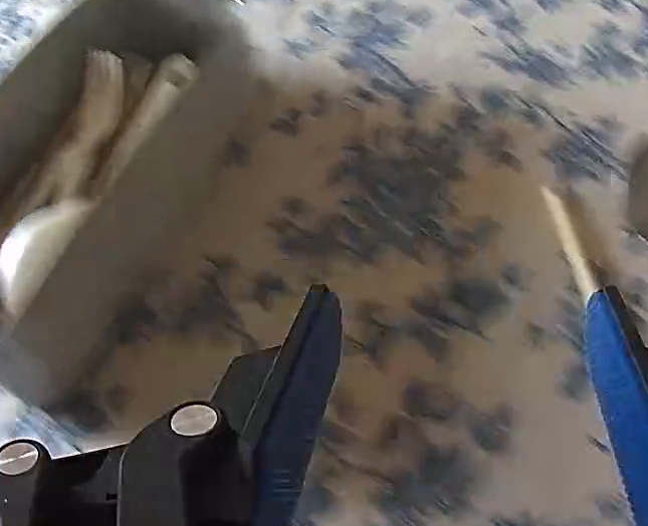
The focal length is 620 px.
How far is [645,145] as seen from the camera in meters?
0.252

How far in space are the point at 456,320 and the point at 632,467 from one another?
0.488 ft

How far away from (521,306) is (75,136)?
250 mm

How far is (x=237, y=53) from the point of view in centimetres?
27.4

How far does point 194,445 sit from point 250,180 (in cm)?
21.9

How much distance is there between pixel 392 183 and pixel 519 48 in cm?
11.2

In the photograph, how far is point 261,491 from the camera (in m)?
0.075

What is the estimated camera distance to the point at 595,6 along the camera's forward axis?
0.311 m

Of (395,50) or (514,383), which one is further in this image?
(395,50)

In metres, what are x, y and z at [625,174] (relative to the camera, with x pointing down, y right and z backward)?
(-0.037, 0.131, -0.245)

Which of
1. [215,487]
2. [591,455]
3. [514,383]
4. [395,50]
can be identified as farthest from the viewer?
[395,50]

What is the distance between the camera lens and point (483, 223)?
0.248m

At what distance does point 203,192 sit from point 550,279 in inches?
6.28

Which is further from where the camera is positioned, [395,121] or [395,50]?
[395,50]

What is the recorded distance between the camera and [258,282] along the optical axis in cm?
25.5

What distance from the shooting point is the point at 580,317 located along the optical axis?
217mm

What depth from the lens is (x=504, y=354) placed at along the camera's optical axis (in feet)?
0.709

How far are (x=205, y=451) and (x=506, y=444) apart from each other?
5.80 inches

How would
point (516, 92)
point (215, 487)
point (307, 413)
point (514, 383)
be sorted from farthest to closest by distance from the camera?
point (516, 92) → point (514, 383) → point (307, 413) → point (215, 487)

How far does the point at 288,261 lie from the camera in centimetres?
25.8

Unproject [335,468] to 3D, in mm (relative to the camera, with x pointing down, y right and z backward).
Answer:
(71, 1, -207)

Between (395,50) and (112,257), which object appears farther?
(395,50)

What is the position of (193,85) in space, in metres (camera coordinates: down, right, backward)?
(-0.073, -0.058, -0.254)
